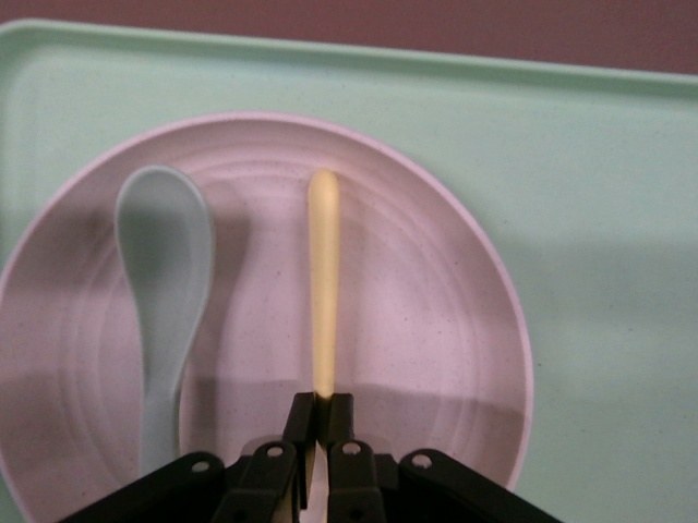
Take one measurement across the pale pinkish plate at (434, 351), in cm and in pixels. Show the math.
True span ≈ 12.8 cm
Edge pixels: (243, 113), (267, 434)
Apparent span = √((267 − 243)² + (434 − 113)²) = 322 px
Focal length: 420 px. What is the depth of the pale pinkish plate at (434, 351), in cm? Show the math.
Depth = focal length × true span / apparent span = 420 × 12.8 / 322 = 16.7 cm
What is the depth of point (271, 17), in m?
0.170
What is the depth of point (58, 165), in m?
0.174
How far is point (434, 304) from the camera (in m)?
0.171
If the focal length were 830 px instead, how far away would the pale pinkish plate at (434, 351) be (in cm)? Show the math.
Depth = focal length × true span / apparent span = 830 × 12.8 / 322 = 33.0 cm
